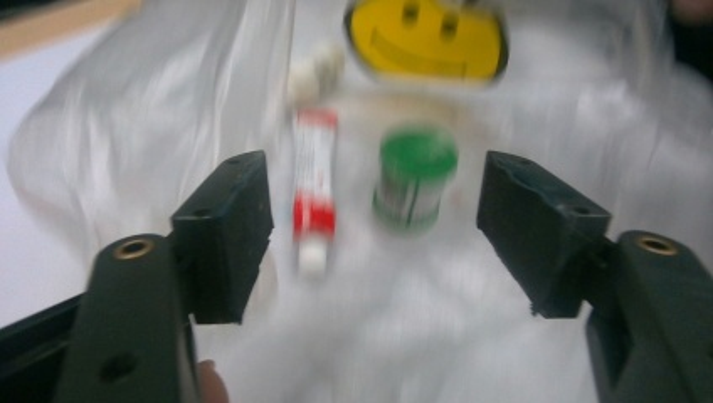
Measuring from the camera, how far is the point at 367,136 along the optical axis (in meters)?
0.26

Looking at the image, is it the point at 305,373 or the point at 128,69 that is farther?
the point at 128,69

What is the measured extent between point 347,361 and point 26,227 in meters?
0.19

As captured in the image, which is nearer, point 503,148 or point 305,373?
point 305,373

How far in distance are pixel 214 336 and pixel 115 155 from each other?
0.14 metres

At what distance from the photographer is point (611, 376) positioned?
0.216 feet

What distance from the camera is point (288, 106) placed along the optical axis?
27.0cm

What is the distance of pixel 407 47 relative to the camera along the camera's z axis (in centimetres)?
27.1

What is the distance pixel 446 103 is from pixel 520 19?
0.18 meters

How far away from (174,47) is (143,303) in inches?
10.97

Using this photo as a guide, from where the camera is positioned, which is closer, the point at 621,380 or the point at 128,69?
the point at 621,380

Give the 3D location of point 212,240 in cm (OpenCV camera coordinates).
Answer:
(-2.9, 0.8, 7.4)

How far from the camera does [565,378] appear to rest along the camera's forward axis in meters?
0.17

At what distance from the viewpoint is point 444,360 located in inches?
6.77

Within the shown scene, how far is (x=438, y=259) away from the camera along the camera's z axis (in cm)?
20.3

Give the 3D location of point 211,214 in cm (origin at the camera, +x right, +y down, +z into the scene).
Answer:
(-2.9, 0.2, 7.4)

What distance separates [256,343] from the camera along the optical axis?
0.557 feet
